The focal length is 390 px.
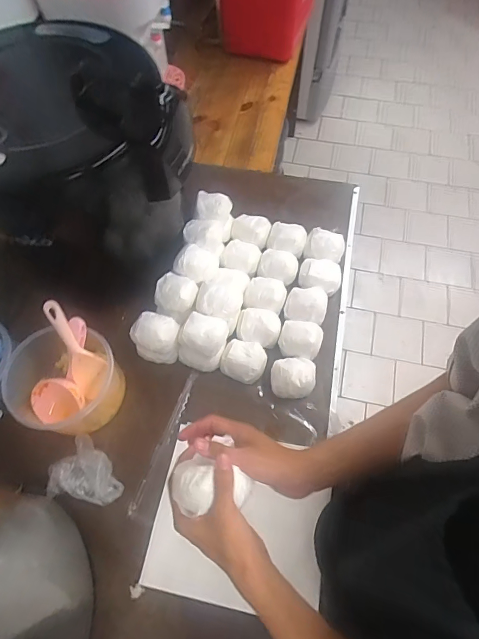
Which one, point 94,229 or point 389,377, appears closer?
point 94,229

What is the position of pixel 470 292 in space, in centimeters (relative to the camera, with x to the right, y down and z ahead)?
(102.8, -12.2, 172.8)

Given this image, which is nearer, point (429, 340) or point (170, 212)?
point (170, 212)

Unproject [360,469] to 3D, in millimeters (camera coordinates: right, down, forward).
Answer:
(136, 167, 433)

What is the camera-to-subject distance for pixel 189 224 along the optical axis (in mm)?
816

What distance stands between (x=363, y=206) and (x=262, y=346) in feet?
4.925

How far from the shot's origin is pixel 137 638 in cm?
57.1

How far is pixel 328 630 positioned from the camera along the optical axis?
14.67 inches

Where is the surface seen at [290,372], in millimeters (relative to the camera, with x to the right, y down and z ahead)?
(93, 96, 704)

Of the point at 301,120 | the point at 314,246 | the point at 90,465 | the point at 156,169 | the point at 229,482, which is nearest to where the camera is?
the point at 229,482

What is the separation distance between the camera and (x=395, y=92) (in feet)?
7.807

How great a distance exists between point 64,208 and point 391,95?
2415 mm

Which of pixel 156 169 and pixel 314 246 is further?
pixel 314 246

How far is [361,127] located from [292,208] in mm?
1780

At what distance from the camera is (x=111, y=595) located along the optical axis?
1.956 feet

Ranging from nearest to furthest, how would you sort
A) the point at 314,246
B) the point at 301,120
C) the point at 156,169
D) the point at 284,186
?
1. the point at 156,169
2. the point at 314,246
3. the point at 284,186
4. the point at 301,120

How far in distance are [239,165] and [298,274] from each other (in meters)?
0.519

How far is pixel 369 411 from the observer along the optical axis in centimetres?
150.5

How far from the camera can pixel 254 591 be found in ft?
1.235

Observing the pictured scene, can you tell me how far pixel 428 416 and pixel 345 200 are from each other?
66.4cm

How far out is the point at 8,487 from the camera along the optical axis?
55.6 centimetres

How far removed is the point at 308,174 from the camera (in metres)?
2.205

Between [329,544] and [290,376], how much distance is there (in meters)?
0.275
